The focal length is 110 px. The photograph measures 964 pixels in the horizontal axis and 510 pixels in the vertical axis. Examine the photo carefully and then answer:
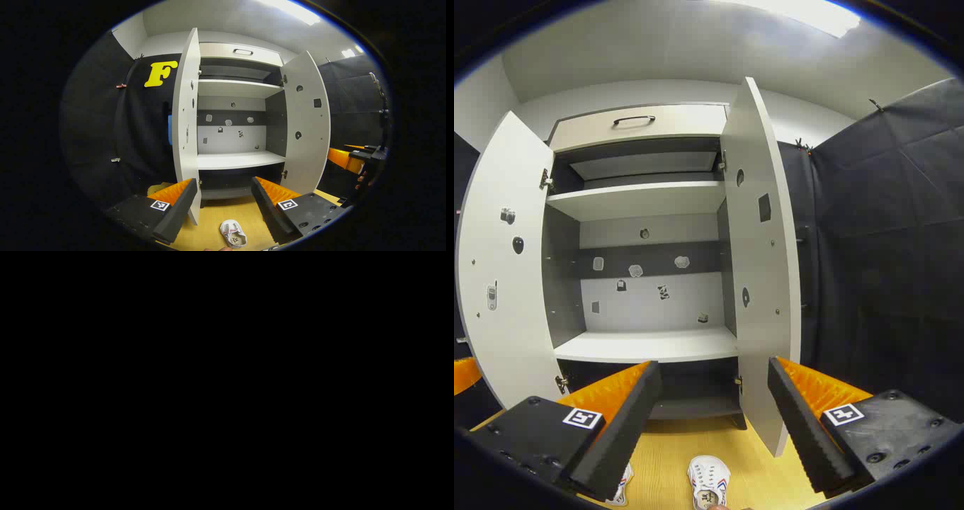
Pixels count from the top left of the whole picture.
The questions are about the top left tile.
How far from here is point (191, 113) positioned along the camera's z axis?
0.354m

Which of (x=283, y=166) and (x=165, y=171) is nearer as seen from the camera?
(x=283, y=166)

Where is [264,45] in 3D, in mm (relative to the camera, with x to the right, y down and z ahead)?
(552, -1208, 1016)

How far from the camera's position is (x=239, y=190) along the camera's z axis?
498 mm

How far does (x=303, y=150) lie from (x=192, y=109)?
0.498 metres

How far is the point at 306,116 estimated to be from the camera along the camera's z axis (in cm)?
38.4

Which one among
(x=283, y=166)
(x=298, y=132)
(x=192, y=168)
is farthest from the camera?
(x=283, y=166)

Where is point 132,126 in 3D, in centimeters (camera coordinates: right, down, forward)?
(-76.1, 0.0, 71.0)

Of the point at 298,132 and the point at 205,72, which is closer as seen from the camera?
the point at 298,132

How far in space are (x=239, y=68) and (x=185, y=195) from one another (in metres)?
0.793

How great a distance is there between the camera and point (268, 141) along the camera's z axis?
2.421 feet

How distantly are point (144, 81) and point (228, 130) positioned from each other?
91.1 cm

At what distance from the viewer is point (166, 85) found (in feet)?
2.616

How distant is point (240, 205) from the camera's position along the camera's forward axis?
0.483m

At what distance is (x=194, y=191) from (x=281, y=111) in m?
0.638

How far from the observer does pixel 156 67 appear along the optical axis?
0.782 m

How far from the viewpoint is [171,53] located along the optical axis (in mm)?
831
